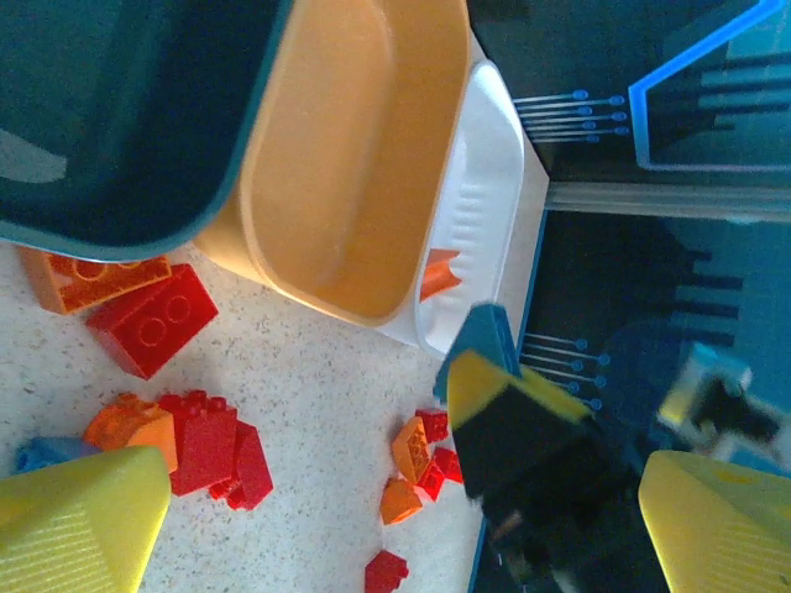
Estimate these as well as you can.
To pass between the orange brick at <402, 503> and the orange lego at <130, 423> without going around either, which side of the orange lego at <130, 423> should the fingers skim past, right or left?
Right.
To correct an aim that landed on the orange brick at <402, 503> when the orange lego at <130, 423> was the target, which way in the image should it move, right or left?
Left.
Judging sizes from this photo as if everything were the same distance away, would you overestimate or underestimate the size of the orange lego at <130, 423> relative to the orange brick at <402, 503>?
Overestimate.
